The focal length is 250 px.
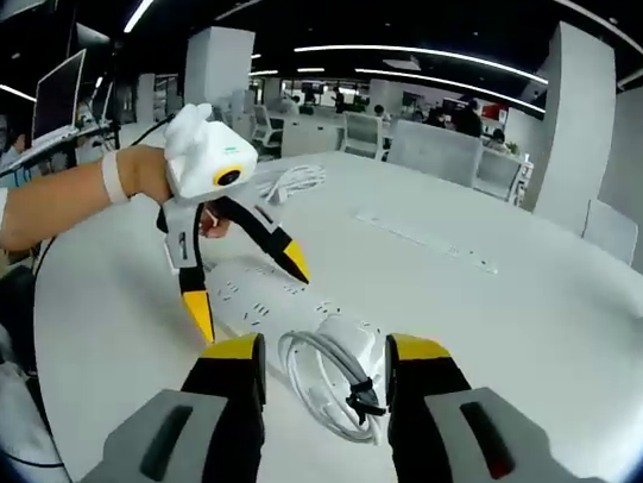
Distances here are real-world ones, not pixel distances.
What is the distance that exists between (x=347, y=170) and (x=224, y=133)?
2.168ft

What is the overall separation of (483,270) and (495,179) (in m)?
1.955

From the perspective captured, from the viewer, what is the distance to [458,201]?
0.664 m

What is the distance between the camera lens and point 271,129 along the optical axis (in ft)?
10.195

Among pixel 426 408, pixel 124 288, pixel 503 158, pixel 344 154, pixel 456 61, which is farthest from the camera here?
pixel 456 61

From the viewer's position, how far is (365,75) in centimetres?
428.1

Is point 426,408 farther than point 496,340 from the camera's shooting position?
No

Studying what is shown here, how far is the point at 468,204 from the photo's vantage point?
0.660 meters

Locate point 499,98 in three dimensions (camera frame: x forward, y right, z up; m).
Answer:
(3.415, 3.525, 2.790)

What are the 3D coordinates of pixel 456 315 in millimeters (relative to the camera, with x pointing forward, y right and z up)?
(271, 168, -94)

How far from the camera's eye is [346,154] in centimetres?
105.3

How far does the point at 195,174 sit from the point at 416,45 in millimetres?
5076

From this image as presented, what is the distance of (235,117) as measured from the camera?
141.76 inches

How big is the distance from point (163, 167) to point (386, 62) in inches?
208.65

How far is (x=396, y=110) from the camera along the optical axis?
4355 mm

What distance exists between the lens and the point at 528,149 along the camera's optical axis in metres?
3.459

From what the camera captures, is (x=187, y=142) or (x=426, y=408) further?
(x=187, y=142)

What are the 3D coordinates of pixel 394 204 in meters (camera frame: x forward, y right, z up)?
(0.577, 0.173, 0.089)

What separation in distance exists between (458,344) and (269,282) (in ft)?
0.723

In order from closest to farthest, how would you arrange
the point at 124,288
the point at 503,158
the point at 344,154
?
the point at 124,288, the point at 344,154, the point at 503,158

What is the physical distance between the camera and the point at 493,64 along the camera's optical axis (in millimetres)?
2854

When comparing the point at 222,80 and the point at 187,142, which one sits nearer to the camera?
the point at 187,142

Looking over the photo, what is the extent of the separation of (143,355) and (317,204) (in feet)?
1.415
